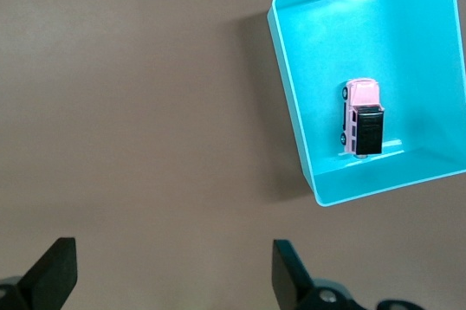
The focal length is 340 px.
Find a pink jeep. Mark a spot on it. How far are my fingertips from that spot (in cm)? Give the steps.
Where the fingertips would meet: at (177, 247), depth ~ 16.4 cm
Pink jeep: at (364, 111), depth ~ 53.8 cm
Ahead = object depth - fingertip depth = 53.8 - 16.4 = 37.4 cm
Right of the fingertips ~ 27.6 cm
Down from the fingertips ~ -8.2 cm
Straight-line distance = sqrt(ahead**2 + right**2 + down**2) = sqrt(37.4**2 + 27.6**2 + (-8.2)**2) = 47.2 cm
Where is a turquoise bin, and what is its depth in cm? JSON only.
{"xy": [381, 22], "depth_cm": 55.3}
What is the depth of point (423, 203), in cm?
60.9
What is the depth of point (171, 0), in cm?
55.4
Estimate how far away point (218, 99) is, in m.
0.583
